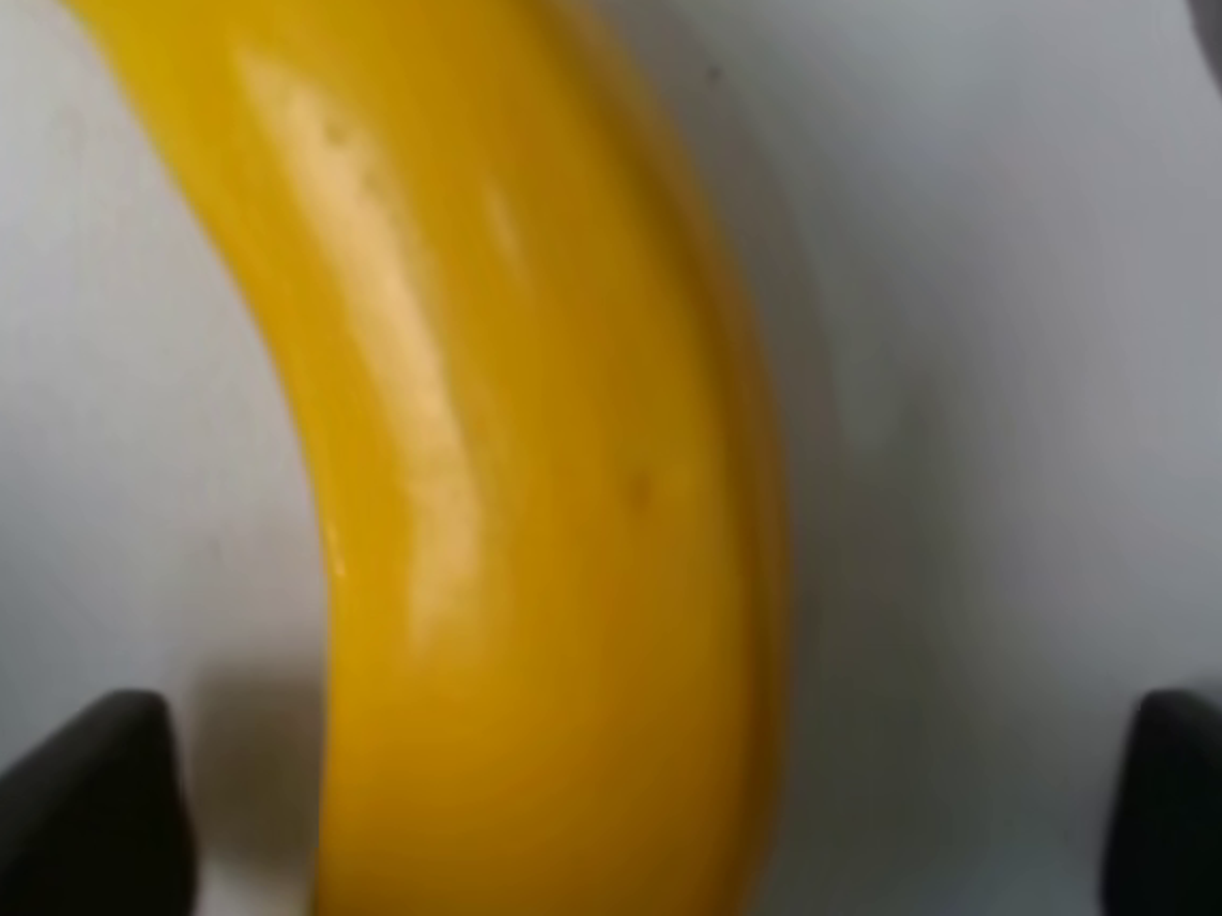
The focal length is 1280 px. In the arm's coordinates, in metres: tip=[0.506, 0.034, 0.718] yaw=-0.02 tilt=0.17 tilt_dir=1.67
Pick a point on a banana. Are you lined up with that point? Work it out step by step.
Banana: at (448, 204)
Spot straight below the gripper: (639, 742)
Error right in the image: about -0.014 m
Error up in the image: about 0.051 m
Image right, in the arm's axes = (cos(yaw), sin(yaw)) = (cos(-0.02), sin(-0.02)) = (1.000, -0.020)
Image up, in the arm's axes = (-sin(yaw), cos(yaw)) = (0.020, 1.000)
Move = error right * image right + error up * image up = -0.014 * (1.000, -0.020) + 0.051 * (0.020, 1.000) = (-0.013, 0.051) m
Target = tip + move = (0.506, 0.034) + (-0.013, 0.051) = (0.493, 0.085) m
Length of the move = sqrt((-0.013)^2 + 0.051^2) = 0.053 m
Lined up (within 0.02 m)? 0.053 >= 0.02, so no
